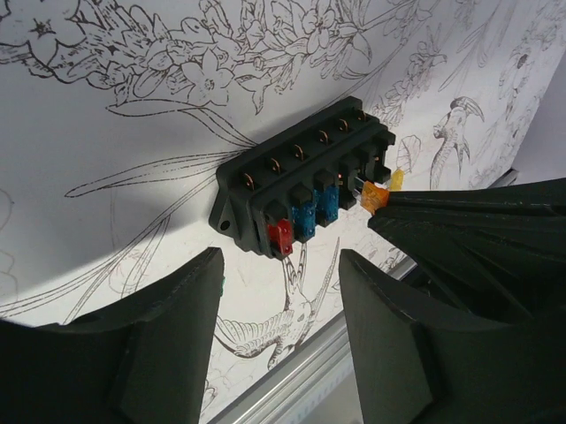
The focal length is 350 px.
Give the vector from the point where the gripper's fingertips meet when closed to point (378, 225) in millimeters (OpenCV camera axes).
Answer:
(51, -12, 12)

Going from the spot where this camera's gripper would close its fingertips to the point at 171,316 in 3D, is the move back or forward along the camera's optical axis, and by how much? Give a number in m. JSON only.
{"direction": "back", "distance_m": 0.065}

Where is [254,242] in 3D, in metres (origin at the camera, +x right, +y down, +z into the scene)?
(-0.014, 0.014, 0.166)

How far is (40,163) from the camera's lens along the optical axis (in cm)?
10.6

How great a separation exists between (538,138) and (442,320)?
2.140 ft

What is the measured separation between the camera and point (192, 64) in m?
0.124

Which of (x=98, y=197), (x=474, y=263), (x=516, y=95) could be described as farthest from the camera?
(x=516, y=95)

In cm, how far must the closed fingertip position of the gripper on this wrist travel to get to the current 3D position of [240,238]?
3.0

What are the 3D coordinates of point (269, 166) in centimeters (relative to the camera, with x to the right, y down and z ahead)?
(-0.7, -2.2, 16.0)

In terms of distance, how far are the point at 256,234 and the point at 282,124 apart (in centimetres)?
5.5

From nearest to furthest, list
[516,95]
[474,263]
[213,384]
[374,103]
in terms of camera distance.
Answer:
1. [474,263]
2. [374,103]
3. [213,384]
4. [516,95]

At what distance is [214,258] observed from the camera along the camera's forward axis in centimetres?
13.5

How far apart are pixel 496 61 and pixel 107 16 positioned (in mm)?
340

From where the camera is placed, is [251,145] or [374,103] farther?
[374,103]

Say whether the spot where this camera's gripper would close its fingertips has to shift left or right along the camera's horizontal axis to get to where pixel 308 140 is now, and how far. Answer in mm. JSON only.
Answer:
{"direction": "right", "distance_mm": 19}

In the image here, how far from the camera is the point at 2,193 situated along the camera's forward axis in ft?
0.338

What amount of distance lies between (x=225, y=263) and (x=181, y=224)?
4.3cm

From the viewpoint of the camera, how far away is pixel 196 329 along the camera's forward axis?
0.354 ft

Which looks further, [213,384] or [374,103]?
[213,384]

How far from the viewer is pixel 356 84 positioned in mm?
194

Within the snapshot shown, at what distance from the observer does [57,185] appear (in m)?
0.113

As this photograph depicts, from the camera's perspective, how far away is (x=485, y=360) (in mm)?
48

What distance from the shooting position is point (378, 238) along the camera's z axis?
32.3 cm

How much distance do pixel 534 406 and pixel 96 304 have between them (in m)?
0.151

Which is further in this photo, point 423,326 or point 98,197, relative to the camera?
point 98,197

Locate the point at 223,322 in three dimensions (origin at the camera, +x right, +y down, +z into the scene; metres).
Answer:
(-0.037, 0.068, 0.215)

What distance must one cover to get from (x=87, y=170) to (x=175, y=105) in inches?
1.50
